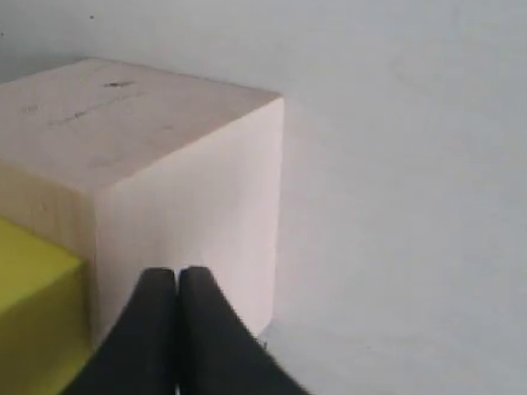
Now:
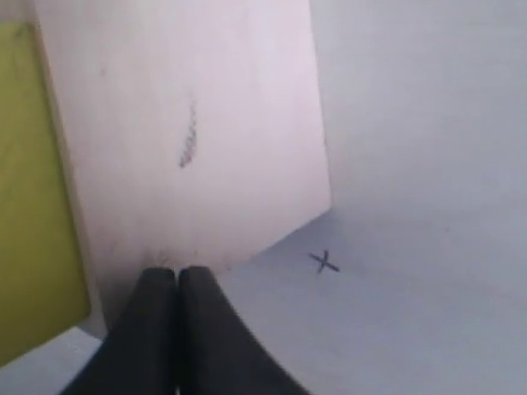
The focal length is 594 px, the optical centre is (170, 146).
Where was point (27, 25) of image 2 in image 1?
[83, 264]
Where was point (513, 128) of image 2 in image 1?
[427, 293]
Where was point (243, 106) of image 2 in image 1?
[224, 264]
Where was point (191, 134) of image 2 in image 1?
hidden
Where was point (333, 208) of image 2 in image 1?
[276, 315]
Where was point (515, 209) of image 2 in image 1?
[422, 347]
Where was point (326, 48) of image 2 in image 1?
[286, 200]
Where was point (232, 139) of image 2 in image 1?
hidden
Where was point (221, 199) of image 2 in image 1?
hidden
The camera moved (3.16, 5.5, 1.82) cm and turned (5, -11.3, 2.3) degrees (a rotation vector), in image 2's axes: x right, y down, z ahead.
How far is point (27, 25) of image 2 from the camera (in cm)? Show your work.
In image 1: (83, 264)
Lens distortion: small
Without the rotation = (83, 264) rotated by (-5, 11.3, -2.3) degrees = (206, 319)
Parallax in y = 319 - 25 = 294 px
Pixels from centre = 319 - 146 = 173 px
Depth = (focal length × move down - pixels from centre × move ahead) / parallax = (594 × 5.5 - 173 × 1.82) / 294 = (3267 - 314.86) / 294 = 2952.14 / 294 = 10.0 cm
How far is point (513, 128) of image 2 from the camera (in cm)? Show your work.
In image 1: (427, 293)
Lens distortion: small
Without the rotation = (427, 293) rotated by (-5, 11.3, -2.3) degrees = (599, 356)
Parallax in y = 356 - 128 = 228 px
Pixels from centre = 356 - 146 = 210 px
Depth = (focal length × move down - pixels from centre × move ahead) / parallax = (594 × 5.5 - 210 × 1.82) / 228 = (3267 - 382.2) / 228 = 2884.8 / 228 = 12.7 cm
